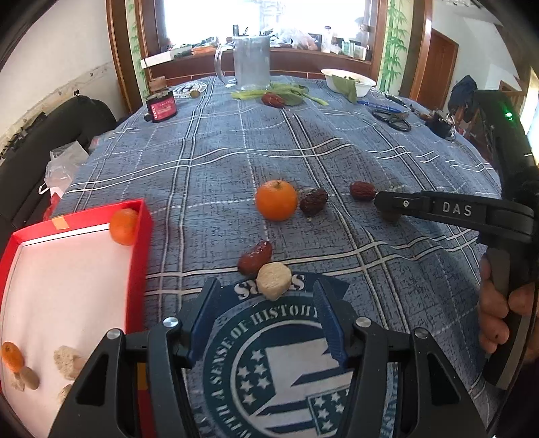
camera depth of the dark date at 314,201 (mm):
172
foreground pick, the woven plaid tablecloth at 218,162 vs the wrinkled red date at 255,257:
wrinkled red date
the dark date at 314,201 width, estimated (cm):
2.6
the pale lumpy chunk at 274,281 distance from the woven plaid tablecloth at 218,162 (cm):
16.1
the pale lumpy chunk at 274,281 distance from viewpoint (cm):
13.1
